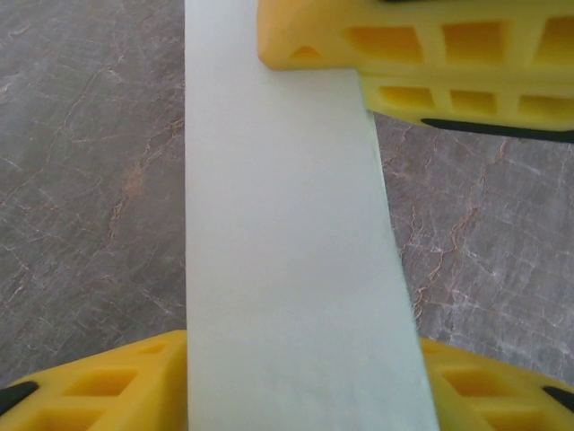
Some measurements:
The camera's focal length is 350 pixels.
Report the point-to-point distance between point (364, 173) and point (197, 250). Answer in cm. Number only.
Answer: 3.7
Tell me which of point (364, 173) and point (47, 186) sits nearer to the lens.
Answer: point (364, 173)
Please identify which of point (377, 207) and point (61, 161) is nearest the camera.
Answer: point (377, 207)
